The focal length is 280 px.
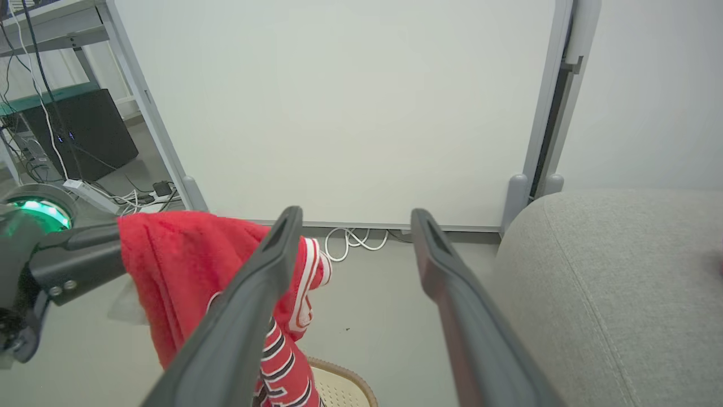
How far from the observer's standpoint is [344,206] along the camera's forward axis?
2.621ft

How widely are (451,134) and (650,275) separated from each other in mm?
452

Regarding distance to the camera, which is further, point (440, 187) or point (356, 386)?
point (440, 187)

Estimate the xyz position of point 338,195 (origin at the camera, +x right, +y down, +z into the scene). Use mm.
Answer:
(-59, -20, 785)

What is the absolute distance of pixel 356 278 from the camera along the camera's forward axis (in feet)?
2.443

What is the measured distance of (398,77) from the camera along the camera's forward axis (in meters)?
0.587

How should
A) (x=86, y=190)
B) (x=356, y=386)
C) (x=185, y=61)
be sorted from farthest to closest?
1. (x=86, y=190)
2. (x=185, y=61)
3. (x=356, y=386)

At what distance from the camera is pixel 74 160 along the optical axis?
1.349 m

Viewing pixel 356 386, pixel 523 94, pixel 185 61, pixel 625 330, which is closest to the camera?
pixel 625 330

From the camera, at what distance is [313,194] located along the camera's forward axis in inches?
31.38

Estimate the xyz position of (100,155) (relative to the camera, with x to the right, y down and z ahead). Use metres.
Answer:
(-1.551, -0.289, 1.599)

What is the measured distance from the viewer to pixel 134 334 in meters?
0.660

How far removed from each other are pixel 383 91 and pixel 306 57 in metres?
0.184

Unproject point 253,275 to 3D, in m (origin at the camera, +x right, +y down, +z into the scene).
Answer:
(-0.029, 0.020, 0.076)

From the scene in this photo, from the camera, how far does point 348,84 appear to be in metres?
0.614

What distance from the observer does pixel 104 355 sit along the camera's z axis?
0.617 m

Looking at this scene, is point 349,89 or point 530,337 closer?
point 530,337

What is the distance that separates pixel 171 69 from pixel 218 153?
9.10 inches

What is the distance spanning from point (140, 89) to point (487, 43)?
0.854m

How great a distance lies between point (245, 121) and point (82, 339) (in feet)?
2.264

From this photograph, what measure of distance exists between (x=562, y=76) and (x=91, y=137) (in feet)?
7.243

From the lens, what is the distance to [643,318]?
0.218 meters

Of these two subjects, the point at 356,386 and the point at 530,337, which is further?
the point at 356,386
